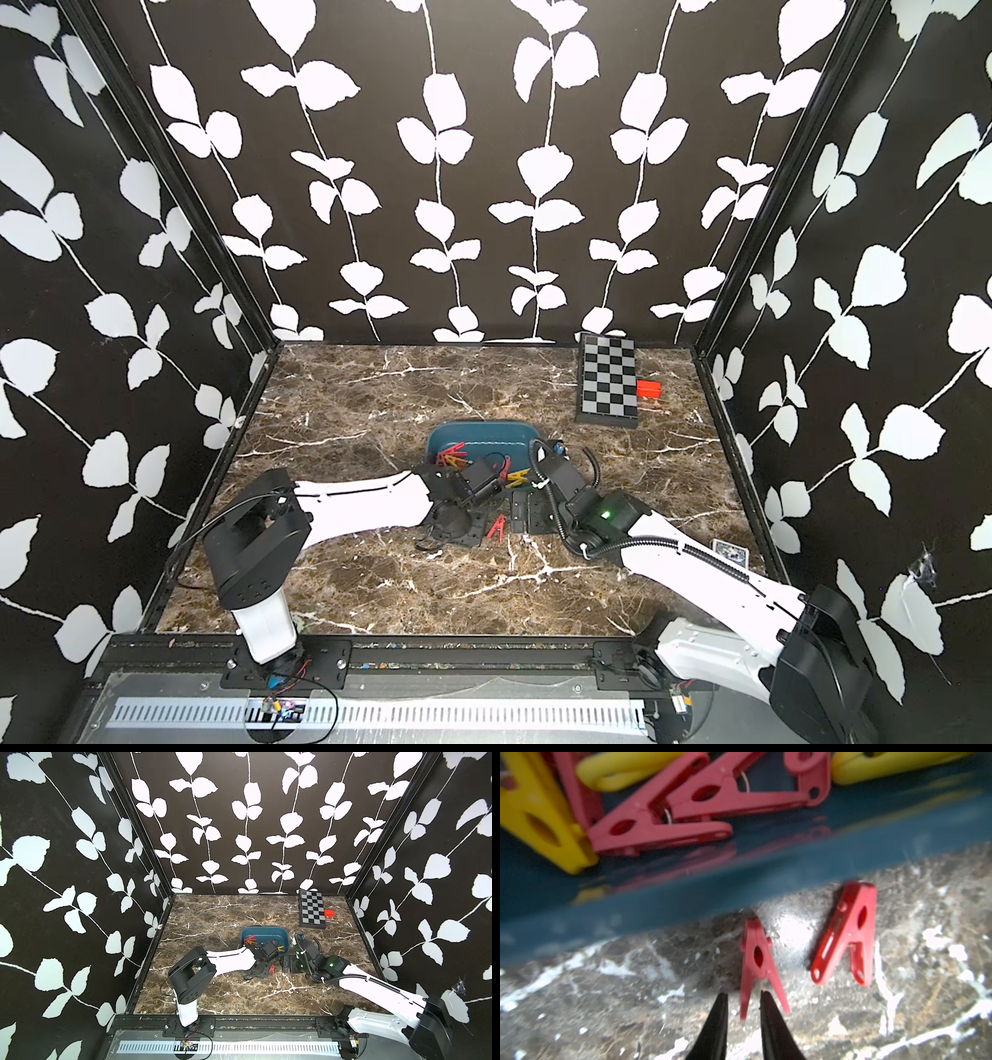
> Could you tell me the side and height adjustment to line the gripper up with the loose red clothespin seen at (x=757, y=965) in centimetres? Round it.
1 cm to the right and 2 cm up to line up with the loose red clothespin seen at (x=757, y=965).
